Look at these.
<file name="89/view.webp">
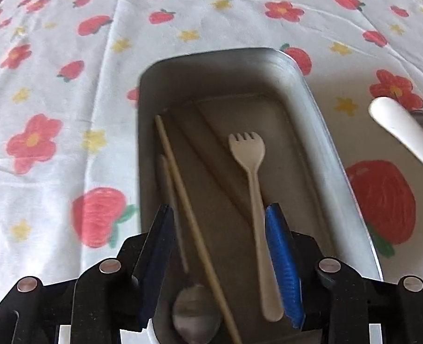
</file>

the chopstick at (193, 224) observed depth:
20 centimeters
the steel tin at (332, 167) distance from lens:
17 centimeters
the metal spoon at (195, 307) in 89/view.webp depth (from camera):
17 centimeters
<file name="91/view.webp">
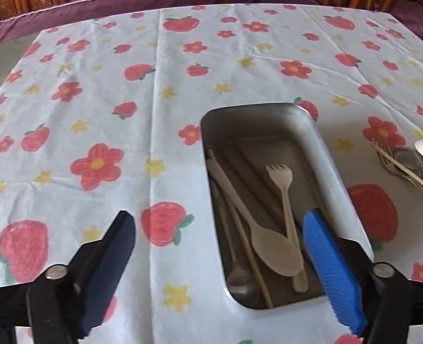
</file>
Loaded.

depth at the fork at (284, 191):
28 centimeters
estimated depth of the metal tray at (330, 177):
26 centimeters
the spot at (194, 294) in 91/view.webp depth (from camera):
24 centimeters
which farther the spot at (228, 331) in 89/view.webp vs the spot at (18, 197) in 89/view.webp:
the spot at (18, 197) in 89/view.webp
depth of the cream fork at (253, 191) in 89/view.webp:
21 centimeters
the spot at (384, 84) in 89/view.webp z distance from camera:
26 centimeters
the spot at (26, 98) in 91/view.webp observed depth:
42 centimeters
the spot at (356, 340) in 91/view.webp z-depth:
20 centimeters
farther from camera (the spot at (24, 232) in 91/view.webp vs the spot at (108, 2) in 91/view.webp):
the spot at (108, 2) in 91/view.webp
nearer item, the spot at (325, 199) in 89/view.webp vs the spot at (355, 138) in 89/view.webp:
the spot at (325, 199) in 89/view.webp
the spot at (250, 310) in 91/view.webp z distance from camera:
18 centimeters
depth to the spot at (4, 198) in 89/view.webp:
22 centimeters
